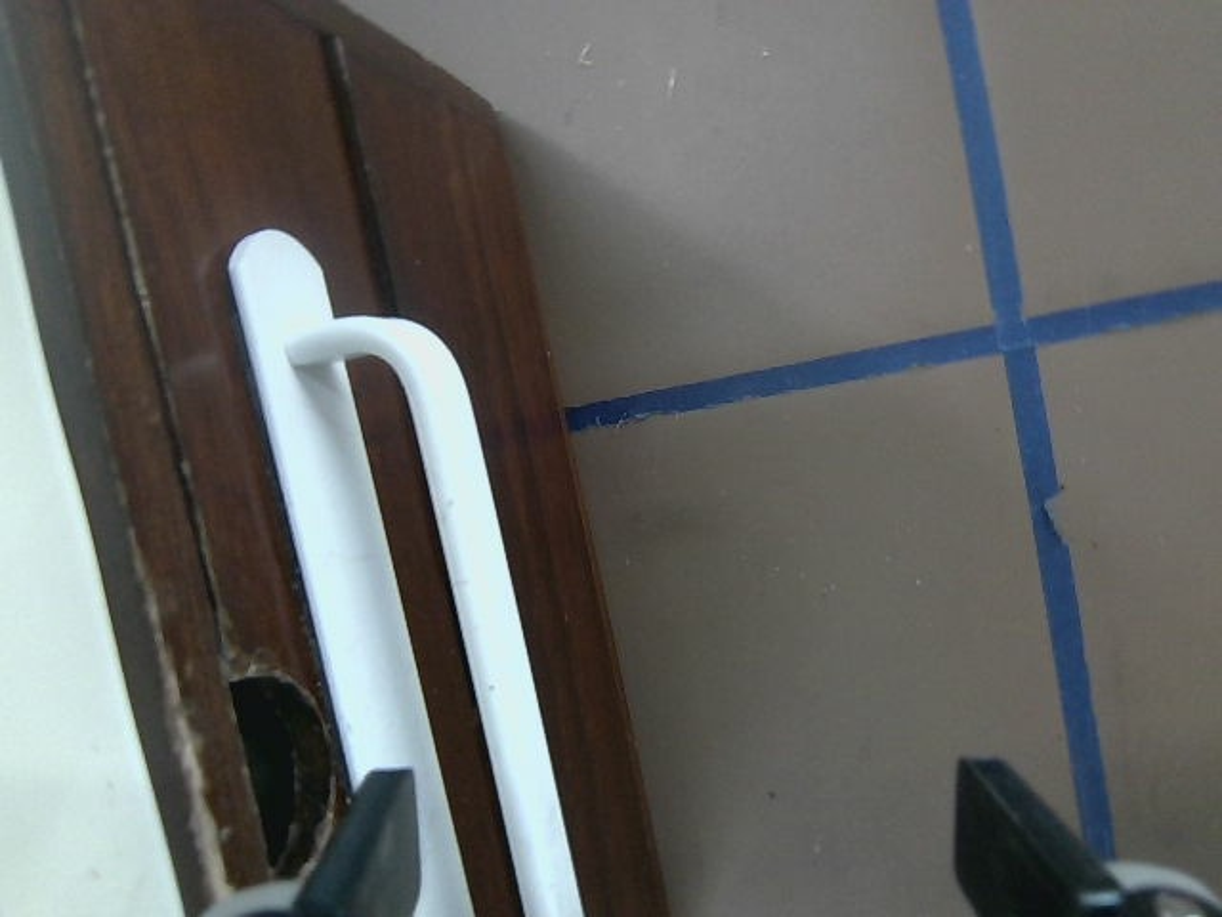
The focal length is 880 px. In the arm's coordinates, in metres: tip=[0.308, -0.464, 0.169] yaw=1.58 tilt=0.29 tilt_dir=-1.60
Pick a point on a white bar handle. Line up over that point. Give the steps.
White bar handle: at (270, 258)
Going straight down, the gripper lands at: (781, 581)
Gap right in the image: about -0.083 m
Gap up in the image: about 0.099 m
Image right, in the arm's axes = (cos(yaw), sin(yaw)) = (cos(1.58), sin(1.58)) = (-0.009, 1.000)
Image up, in the arm's axes = (-sin(yaw), cos(yaw)) = (-1.000, -0.009)
Move = gap right * image right + gap up * image up = -0.083 * (-0.009, 1.000) + 0.099 * (-1.000, -0.009) = (-0.098, -0.084) m
New position = tip + move = (0.308, -0.464) + (-0.098, -0.084) = (0.210, -0.548) m
Distance to move = sqrt((-0.098)^2 + (-0.084)^2) = 0.129 m
Already lined up (within 0.02 m)? 0.129 >= 0.02, so no
